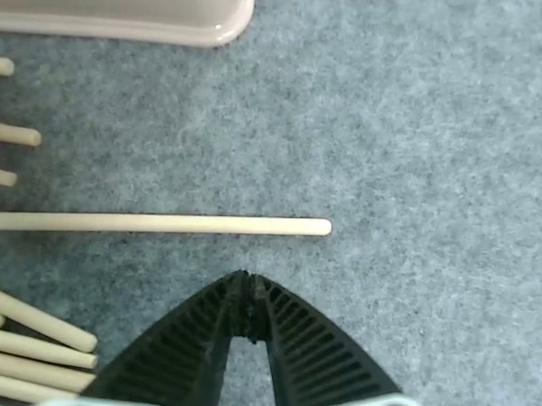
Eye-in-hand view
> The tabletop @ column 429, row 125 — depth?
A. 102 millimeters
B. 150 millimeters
B. 150 millimeters
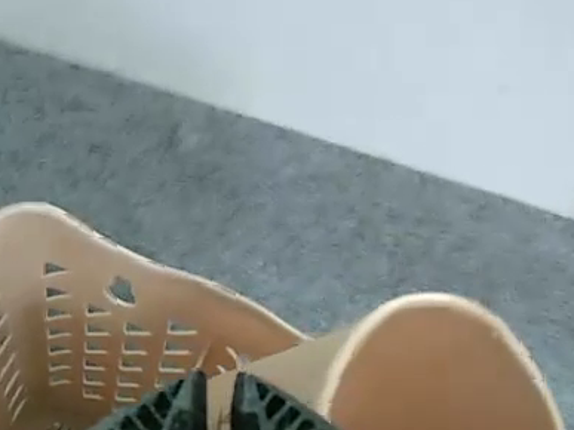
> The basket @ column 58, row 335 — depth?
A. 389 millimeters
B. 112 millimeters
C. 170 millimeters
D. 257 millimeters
D. 257 millimeters
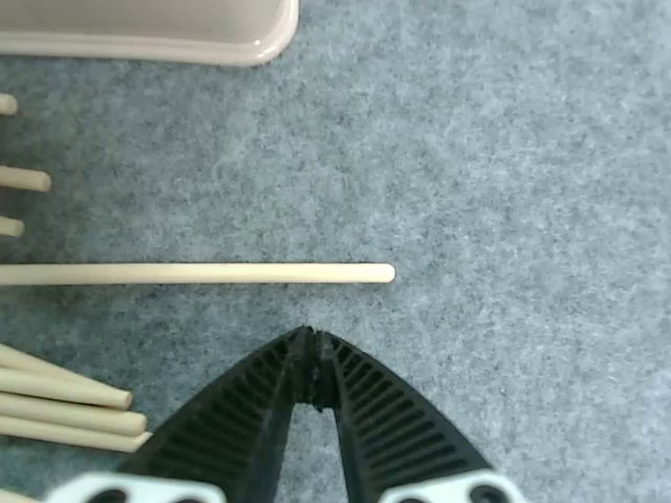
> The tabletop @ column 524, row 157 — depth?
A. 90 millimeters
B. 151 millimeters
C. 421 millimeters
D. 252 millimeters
B. 151 millimeters
